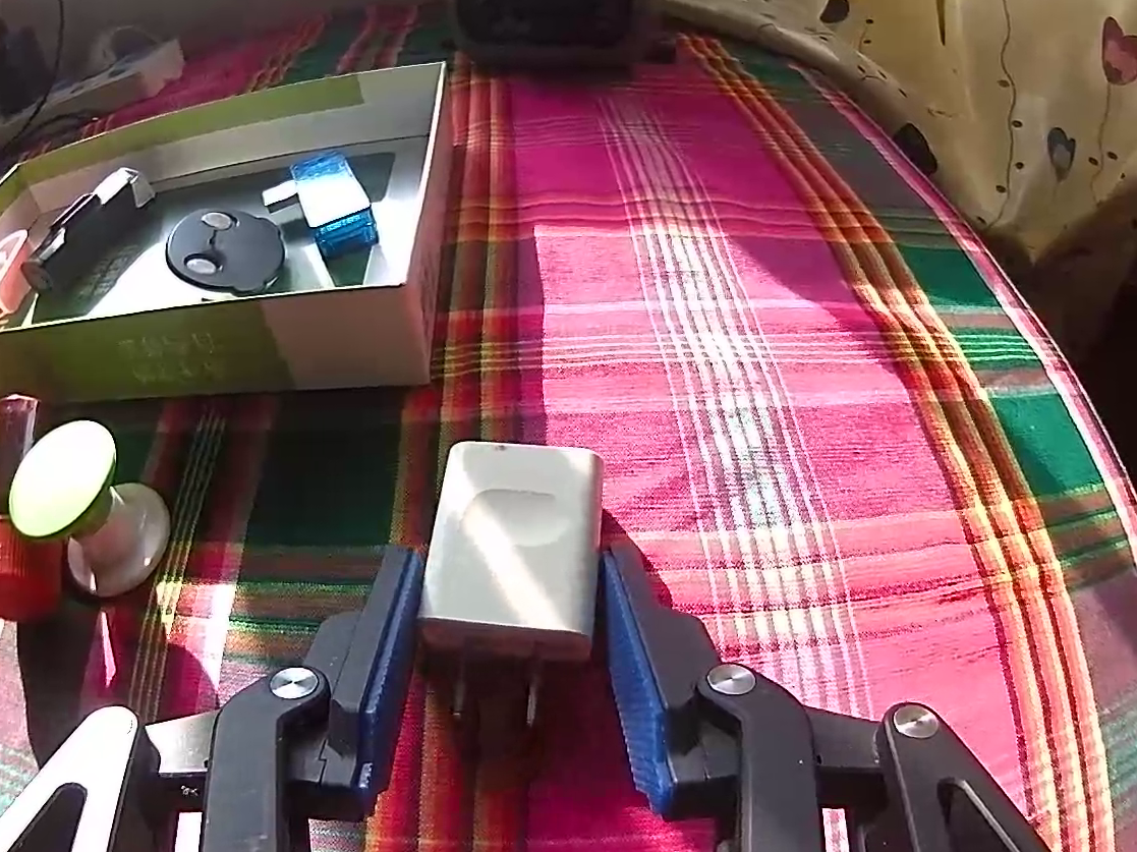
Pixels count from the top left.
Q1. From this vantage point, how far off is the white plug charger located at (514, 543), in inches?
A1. 4.5 inches

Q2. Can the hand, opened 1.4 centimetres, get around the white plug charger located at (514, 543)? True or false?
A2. False

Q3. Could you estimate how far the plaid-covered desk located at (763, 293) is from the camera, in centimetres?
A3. 18.1 centimetres

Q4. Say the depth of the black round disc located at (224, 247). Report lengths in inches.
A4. 7.3 inches

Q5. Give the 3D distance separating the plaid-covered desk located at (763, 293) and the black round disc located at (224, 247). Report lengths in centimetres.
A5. 17.3 centimetres

